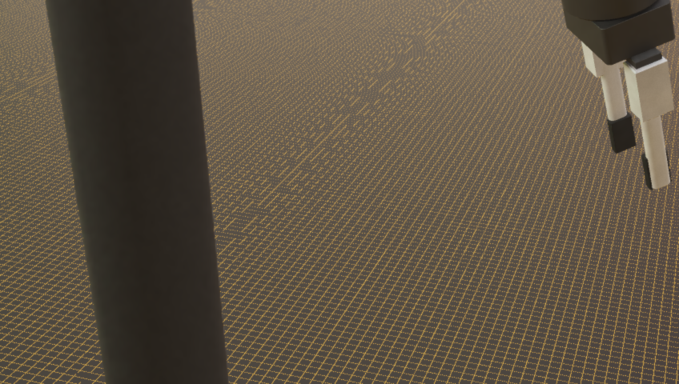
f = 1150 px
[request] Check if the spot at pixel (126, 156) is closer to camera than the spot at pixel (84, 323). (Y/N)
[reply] Y
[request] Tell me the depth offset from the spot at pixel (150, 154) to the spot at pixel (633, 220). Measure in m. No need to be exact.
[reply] 1.1 m
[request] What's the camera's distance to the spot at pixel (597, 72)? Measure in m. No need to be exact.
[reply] 0.9 m
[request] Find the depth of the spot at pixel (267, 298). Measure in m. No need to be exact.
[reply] 1.3 m
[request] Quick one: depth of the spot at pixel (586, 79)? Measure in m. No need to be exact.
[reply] 2.2 m
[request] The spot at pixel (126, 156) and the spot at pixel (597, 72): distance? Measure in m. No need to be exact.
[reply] 0.5 m
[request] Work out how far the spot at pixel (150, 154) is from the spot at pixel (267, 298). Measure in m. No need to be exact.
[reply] 0.8 m
